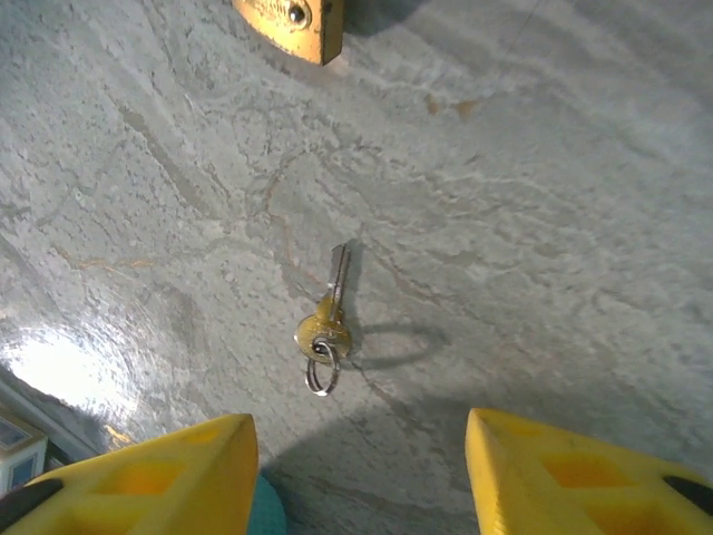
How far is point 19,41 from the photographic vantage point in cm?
14.2

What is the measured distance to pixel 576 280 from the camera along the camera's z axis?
0.325 feet

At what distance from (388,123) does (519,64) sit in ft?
0.104

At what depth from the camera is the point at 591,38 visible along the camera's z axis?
0.088 meters

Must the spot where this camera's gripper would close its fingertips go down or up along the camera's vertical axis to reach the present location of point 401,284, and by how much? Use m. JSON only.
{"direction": "up", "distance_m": 0.031}

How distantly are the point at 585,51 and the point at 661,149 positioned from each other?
25mm

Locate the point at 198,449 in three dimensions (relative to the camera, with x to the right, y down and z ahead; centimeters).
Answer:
(-2.7, 3.1, 7.3)

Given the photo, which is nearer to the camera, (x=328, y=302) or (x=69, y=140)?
(x=328, y=302)

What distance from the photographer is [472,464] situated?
0.091m

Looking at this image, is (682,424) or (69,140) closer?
(682,424)

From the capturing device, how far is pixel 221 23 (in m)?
0.116

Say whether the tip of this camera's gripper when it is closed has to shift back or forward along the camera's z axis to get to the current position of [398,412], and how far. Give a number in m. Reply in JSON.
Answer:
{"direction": "forward", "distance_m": 0.029}

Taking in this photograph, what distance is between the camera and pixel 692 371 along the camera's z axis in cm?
9.4

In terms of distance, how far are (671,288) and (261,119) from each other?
0.351 feet

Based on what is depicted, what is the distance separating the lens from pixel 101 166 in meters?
0.142

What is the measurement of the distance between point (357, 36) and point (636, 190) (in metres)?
0.072

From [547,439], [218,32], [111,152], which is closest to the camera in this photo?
[547,439]

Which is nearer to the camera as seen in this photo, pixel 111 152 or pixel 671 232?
pixel 671 232

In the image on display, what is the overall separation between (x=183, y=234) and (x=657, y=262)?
5.00 inches

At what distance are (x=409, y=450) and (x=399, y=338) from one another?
34 millimetres

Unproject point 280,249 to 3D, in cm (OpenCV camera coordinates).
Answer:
(-2.2, -0.5, 12.4)

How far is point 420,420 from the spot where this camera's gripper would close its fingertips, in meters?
0.032

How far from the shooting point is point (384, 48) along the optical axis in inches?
4.06

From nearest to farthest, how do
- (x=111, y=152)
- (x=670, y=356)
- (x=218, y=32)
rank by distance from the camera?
(x=670, y=356), (x=218, y=32), (x=111, y=152)

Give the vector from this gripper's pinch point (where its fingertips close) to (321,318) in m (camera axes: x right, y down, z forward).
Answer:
(-0.011, -0.021, 0.028)

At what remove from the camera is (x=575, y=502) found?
58mm

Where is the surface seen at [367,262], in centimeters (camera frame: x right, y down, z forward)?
(0.2, -0.1, 11.6)
